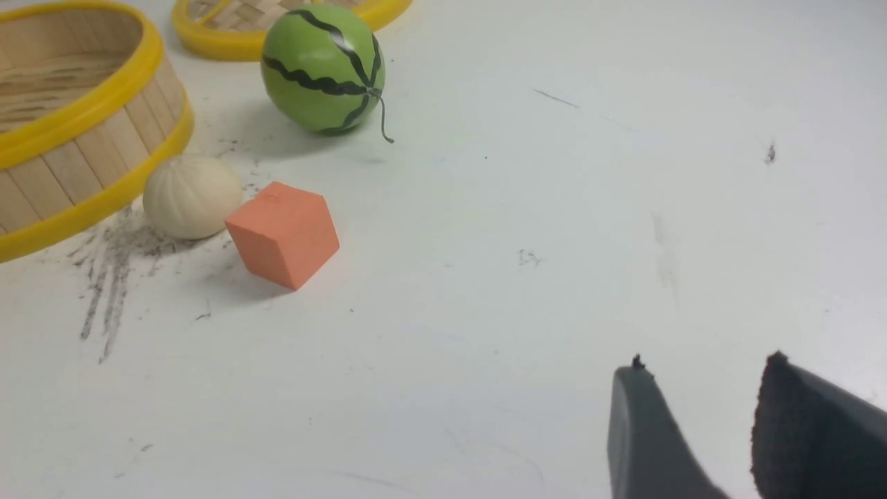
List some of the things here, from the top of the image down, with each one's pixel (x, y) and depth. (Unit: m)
- green striped watermelon: [323, 66], 0.361 m
- bamboo steamer basket: [92, 100], 0.352 m
- orange cube block: [283, 235], 0.291 m

